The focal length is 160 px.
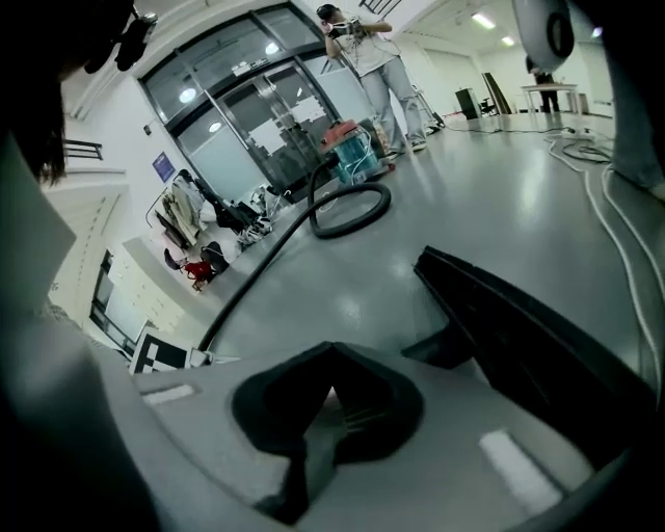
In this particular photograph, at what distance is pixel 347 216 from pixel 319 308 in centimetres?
48.6

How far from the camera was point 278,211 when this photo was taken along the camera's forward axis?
92.68 inches

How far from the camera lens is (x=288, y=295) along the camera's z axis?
47.9 cm

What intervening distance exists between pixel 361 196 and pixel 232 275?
1.25m

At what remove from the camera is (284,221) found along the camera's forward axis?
1788mm

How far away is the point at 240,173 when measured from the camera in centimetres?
225.0

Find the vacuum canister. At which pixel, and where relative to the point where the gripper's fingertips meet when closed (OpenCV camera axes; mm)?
[347, 147], offset (94, -776, 714)

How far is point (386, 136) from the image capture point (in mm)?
1252

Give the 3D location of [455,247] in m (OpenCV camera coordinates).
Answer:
(0.242, -0.036, 0.264)

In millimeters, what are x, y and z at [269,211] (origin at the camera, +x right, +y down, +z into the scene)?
(-1007, -865, 2320)

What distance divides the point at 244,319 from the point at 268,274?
246 mm

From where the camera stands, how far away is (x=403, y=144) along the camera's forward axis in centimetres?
129.6

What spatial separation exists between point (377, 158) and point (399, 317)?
3.524 feet

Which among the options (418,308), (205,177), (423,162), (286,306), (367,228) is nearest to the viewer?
(418,308)

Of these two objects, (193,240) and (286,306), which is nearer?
(286,306)

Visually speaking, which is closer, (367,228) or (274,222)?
(367,228)

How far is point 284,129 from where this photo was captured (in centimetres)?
214.2

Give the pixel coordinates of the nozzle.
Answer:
(520, 339)

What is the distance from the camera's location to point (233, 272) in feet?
4.42
